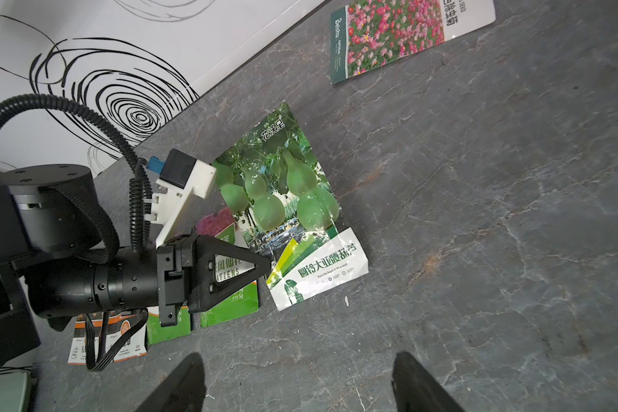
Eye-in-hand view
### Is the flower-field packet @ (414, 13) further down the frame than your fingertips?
No.

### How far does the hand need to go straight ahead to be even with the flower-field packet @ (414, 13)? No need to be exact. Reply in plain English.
31 cm.

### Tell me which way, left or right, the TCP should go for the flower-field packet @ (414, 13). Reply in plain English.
Hmm, right.

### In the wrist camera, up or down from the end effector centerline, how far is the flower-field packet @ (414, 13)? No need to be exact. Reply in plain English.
Around 14 cm up, I think.

